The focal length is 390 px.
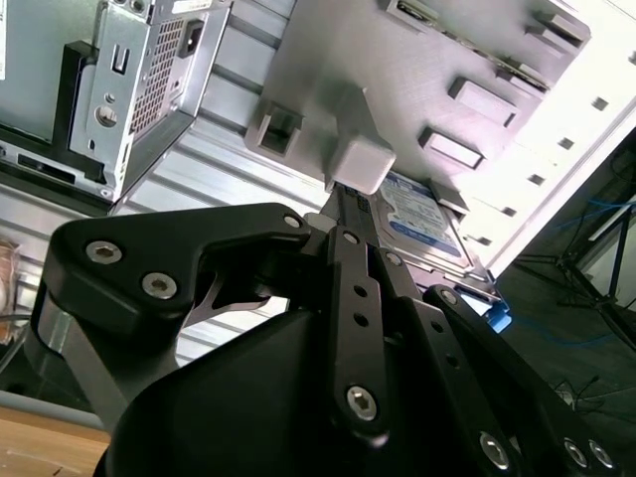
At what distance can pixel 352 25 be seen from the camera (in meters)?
0.300

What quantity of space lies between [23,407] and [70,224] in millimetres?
1028

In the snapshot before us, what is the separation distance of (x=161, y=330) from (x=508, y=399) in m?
0.081

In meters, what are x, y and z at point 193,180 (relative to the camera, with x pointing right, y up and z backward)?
(-0.119, 0.054, -0.378)

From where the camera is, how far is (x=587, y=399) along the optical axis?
1842mm

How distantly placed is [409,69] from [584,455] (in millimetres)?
297

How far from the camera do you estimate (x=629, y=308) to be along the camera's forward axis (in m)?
1.369

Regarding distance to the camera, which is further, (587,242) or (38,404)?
(587,242)

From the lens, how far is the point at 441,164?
358 mm

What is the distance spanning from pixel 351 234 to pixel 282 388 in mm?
69

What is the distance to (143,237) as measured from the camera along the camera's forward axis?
0.084m

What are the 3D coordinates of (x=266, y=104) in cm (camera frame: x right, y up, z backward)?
(-4.3, 11.2, -33.3)

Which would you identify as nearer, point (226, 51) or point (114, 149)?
point (114, 149)

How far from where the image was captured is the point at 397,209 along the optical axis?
289 millimetres

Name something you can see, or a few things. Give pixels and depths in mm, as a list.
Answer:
- disk [421,212]: 305 mm

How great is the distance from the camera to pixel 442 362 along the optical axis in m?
0.083

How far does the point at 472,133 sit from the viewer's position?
13.46 inches

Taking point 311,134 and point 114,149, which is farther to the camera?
point 311,134
